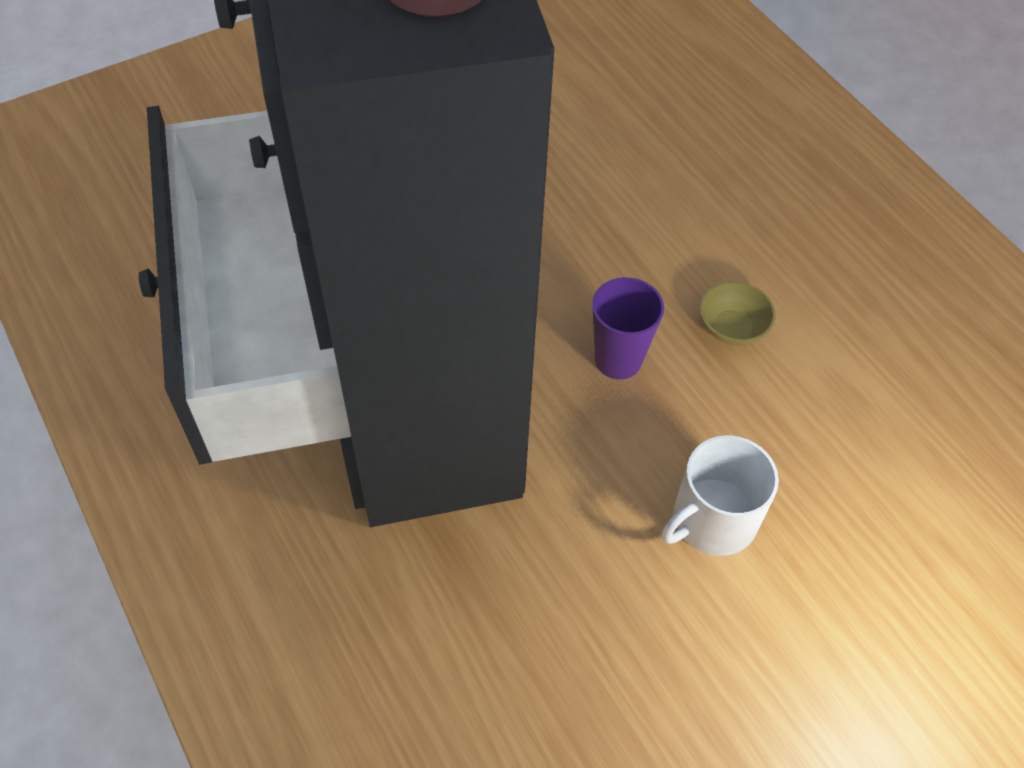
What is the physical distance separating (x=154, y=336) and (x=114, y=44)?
1.718 meters

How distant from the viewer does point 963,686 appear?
106.5cm

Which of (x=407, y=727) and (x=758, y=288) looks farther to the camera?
(x=758, y=288)

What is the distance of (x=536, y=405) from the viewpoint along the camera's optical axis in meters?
1.232

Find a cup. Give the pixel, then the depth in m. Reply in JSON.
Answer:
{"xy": [624, 314], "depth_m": 1.243}

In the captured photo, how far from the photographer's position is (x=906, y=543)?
1.148 metres

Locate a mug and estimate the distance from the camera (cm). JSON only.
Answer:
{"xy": [727, 488], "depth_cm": 117.4}

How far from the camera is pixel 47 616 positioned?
1.889 m

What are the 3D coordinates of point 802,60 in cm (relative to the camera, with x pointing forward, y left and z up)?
(155.9, -41.5, 46.2)

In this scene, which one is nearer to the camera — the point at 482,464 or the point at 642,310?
the point at 482,464

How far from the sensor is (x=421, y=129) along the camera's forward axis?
69.8 cm

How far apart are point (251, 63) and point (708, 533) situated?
92.9 centimetres

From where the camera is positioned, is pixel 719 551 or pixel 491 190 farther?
pixel 719 551

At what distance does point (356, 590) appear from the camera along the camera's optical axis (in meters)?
1.106

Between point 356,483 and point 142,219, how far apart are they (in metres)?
0.513

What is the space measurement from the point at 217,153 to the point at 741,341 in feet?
1.997

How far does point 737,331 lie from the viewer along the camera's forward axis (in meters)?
1.289

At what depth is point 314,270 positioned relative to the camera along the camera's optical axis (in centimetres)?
81.4

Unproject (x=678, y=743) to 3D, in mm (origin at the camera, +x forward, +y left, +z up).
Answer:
(1029, -157, -339)
